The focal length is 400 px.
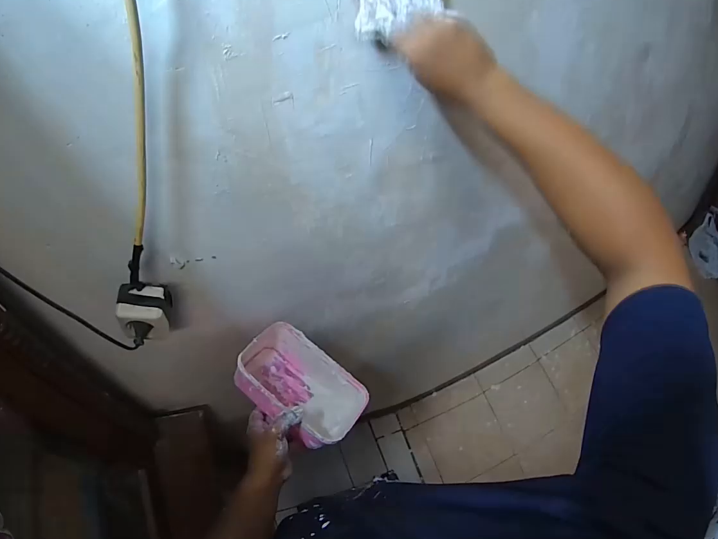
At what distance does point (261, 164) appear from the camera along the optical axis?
0.424m

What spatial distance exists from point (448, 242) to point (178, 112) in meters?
0.521

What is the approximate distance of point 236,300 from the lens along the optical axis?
594mm

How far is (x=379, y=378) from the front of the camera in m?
1.126

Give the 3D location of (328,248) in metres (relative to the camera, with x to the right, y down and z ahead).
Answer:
(-0.045, -0.031, 0.583)

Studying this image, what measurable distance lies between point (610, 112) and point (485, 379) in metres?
1.196

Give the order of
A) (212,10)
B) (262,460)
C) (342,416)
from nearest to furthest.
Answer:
(212,10)
(262,460)
(342,416)

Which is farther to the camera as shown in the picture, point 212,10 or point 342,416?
point 342,416

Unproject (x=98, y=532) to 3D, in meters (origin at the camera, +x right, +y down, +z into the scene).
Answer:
(-0.386, 0.455, 0.437)

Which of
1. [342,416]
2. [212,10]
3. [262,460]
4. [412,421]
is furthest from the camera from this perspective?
[412,421]

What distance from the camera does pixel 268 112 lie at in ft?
1.246

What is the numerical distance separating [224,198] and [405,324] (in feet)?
1.941

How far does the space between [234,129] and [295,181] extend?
0.349 ft

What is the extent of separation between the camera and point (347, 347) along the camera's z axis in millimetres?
873

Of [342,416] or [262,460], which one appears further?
[342,416]

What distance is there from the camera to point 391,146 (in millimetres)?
483

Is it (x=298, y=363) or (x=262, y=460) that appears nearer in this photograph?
(x=262, y=460)

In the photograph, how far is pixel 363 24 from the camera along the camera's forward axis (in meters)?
0.328

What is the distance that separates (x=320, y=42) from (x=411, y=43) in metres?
0.104

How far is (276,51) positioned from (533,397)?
166.9 cm

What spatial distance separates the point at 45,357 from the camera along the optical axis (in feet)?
1.327

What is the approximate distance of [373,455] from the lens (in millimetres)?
1400

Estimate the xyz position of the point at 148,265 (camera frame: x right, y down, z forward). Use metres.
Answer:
(-0.269, -0.002, 0.460)
